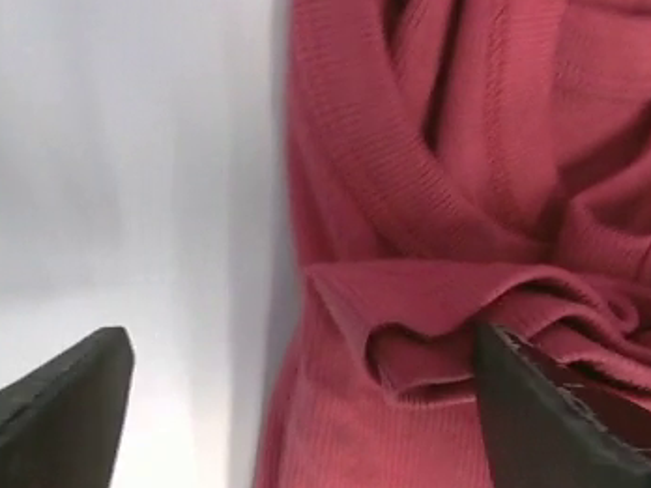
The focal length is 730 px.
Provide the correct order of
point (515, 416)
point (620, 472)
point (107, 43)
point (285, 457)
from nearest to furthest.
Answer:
point (620, 472) → point (515, 416) → point (107, 43) → point (285, 457)

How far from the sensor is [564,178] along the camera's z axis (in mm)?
182

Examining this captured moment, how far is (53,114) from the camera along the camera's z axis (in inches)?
5.73

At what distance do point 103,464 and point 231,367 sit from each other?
0.05 m

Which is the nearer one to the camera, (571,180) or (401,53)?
(401,53)

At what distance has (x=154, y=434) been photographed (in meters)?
0.17

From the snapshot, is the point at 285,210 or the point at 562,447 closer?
the point at 562,447

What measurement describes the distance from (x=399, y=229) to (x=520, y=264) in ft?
0.09

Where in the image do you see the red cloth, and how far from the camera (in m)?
(545, 85), 0.162 m

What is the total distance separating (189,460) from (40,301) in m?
0.06

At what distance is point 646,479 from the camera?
76 mm

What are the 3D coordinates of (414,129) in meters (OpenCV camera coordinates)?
(0.018, -0.024, 0.154)

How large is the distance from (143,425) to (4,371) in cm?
3.5

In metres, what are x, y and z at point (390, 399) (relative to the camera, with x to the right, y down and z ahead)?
(0.013, 0.033, 0.154)

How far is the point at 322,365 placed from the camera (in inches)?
6.80

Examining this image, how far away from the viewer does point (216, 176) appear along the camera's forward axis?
0.526 feet

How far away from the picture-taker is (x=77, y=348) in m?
0.13

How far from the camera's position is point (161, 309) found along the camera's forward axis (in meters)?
0.17
